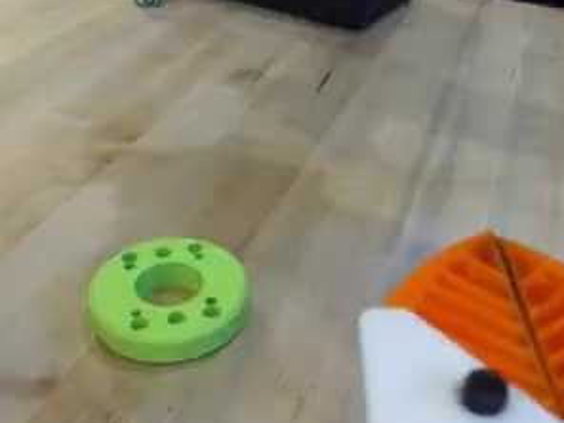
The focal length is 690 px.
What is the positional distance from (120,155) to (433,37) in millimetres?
407

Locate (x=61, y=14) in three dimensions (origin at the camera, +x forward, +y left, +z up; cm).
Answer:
(78.6, 24.1, 21.7)

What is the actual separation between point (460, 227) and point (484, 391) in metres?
0.390

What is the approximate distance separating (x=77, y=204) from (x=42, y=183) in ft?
0.126

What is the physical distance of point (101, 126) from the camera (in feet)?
1.922

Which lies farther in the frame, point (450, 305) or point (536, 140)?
point (536, 140)

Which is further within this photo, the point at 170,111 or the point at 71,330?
the point at 170,111

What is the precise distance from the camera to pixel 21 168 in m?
0.530

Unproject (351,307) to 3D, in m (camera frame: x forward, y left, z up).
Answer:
(0.415, -0.042, -0.058)

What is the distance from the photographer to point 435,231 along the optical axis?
48.1 centimetres

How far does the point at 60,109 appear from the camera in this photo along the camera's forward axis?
1.995 ft

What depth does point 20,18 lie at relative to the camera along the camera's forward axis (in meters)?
0.775

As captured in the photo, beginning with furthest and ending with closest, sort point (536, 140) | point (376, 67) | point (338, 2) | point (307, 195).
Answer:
point (338, 2) → point (376, 67) → point (536, 140) → point (307, 195)

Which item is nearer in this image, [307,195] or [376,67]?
[307,195]

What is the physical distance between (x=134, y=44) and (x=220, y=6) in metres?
0.146

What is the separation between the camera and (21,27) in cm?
75.1

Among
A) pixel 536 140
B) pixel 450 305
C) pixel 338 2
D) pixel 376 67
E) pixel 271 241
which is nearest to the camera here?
pixel 450 305

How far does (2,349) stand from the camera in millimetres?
383

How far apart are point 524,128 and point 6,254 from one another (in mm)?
433

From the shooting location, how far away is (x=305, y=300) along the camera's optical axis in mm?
419

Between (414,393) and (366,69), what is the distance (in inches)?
24.36

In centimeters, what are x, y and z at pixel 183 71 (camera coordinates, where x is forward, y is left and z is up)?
(67.9, 9.3, 13.5)

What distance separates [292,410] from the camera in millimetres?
352
